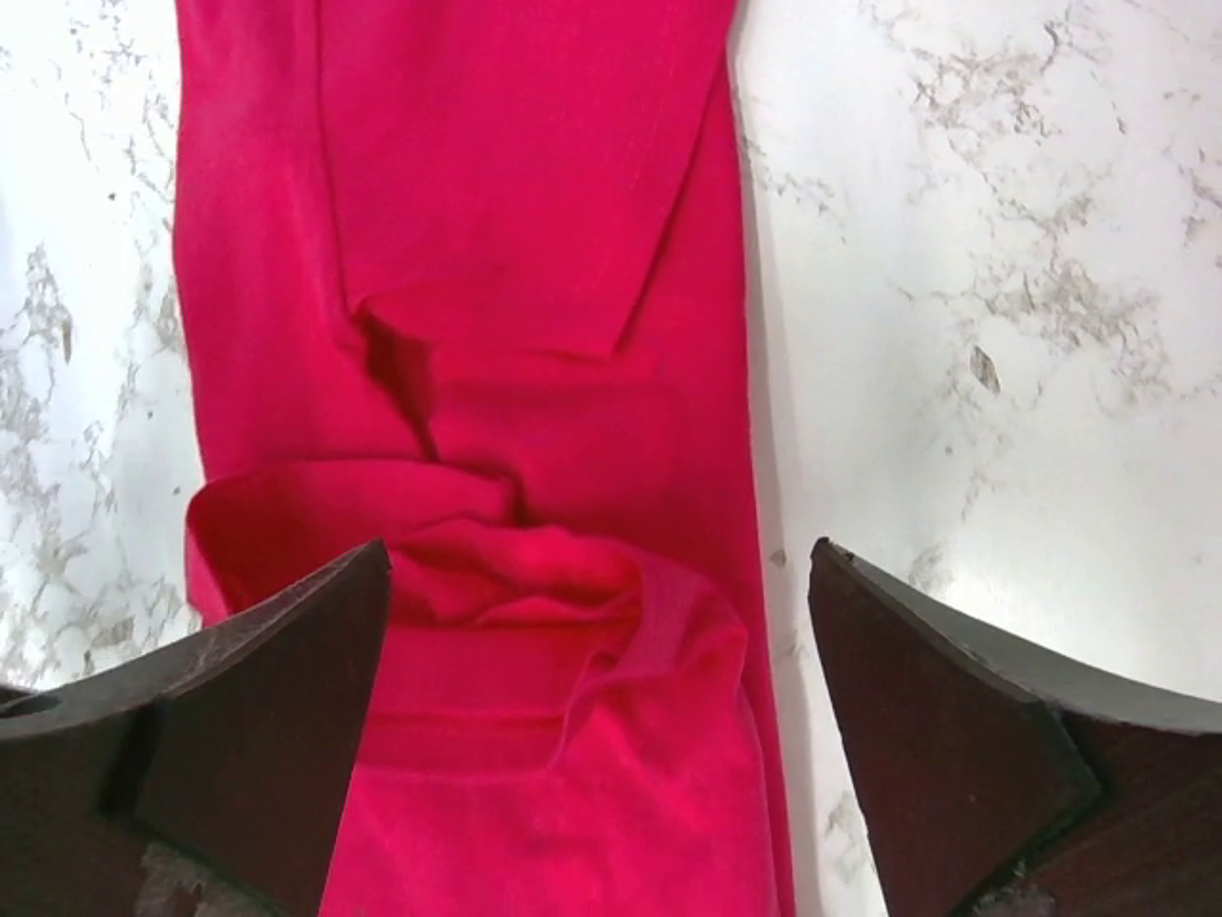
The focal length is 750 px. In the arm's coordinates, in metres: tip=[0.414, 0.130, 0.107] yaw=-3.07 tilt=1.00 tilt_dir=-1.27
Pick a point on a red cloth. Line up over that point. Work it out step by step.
Red cloth: at (461, 224)
Spot straight below the gripper: (665, 556)
Offset right in the image ≈ -0.068 m
Offset up in the image ≈ 0.105 m
Image right, in the arm's axes = (cos(yaw), sin(yaw)) = (cos(-3.07), sin(-3.07)) = (-0.997, -0.072)
Image up, in the arm's axes = (-sin(yaw), cos(yaw)) = (0.072, -0.997)
Move = offset right × image right + offset up × image up = -0.068 × (-0.997, -0.072) + 0.105 × (0.072, -0.997) = (0.075, -0.100) m
Target = tip + move = (0.414, 0.130) + (0.075, -0.100) = (0.489, 0.030) m
Length of the move = √(0.075² + (-0.100)²) = 0.125 m
Lined up to begin with (within 0.02 m)? 0.125 ≥ 0.02, so no
